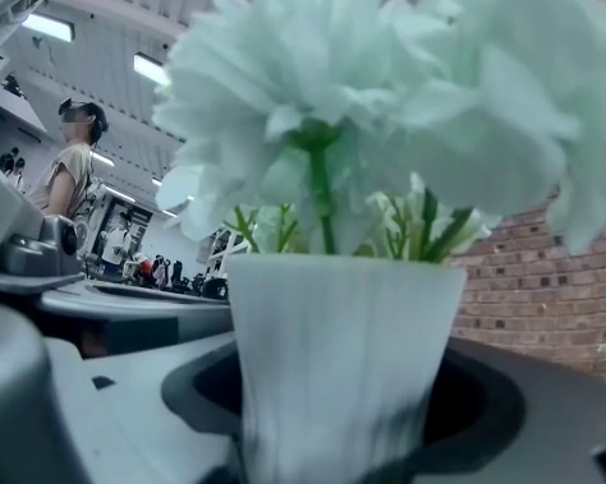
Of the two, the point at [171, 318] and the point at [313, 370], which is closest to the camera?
point at [313, 370]
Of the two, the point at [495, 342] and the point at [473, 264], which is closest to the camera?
point at [495, 342]
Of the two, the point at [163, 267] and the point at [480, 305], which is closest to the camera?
point at [480, 305]
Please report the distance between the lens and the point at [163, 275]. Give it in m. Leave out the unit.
3.690
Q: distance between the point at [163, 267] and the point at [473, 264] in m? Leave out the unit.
4.762
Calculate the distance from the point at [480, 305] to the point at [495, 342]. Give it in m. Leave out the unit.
0.178
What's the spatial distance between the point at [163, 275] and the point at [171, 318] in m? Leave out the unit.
4.641
